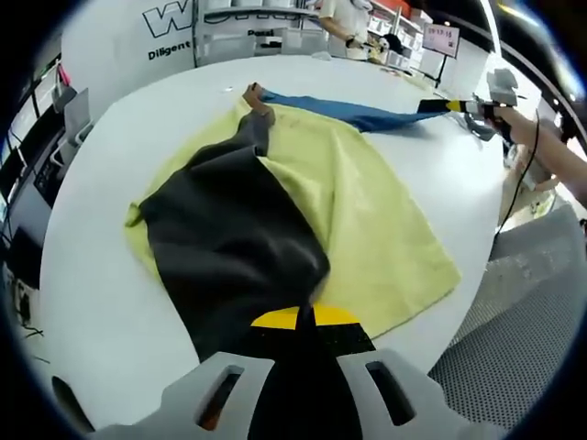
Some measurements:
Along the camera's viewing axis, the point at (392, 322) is 4.6 in out.
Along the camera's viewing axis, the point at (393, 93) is 19.8 in out.
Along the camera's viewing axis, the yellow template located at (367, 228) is 6.4 in out.
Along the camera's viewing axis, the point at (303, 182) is 6.3 in out.
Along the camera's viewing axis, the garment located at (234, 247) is 5.0 in out.
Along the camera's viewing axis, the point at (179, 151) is 7.7 in out.
